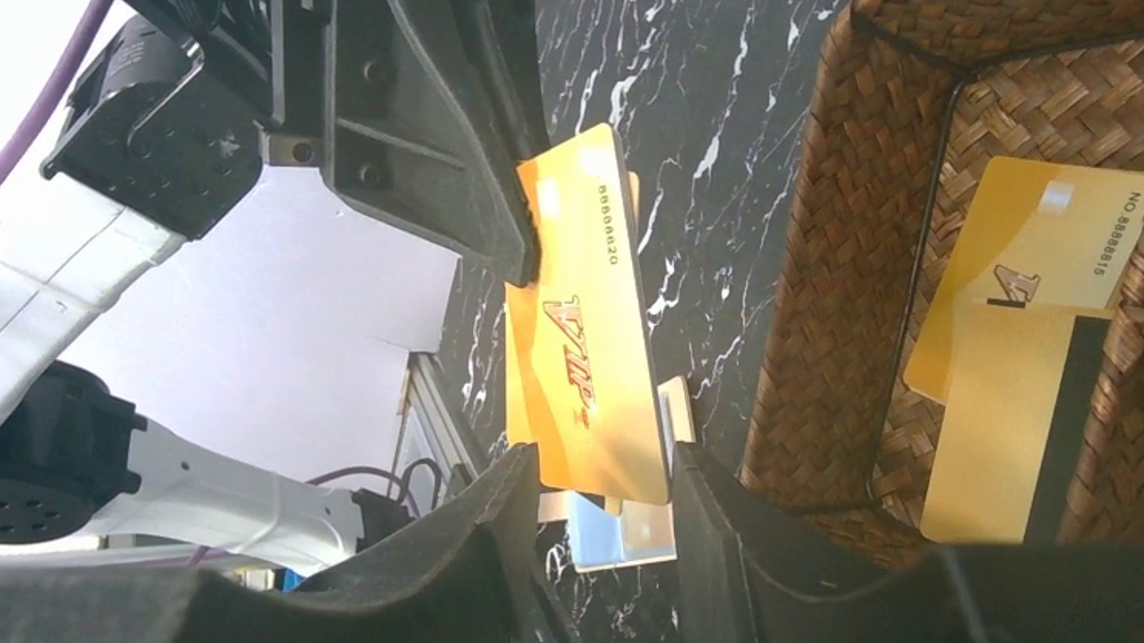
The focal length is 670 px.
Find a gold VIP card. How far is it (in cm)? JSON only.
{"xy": [1055, 218], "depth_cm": 21.1}
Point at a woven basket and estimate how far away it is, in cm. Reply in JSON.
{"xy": [1104, 79], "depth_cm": 22.4}
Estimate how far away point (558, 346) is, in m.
0.173
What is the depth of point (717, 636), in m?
0.097
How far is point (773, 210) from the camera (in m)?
0.352
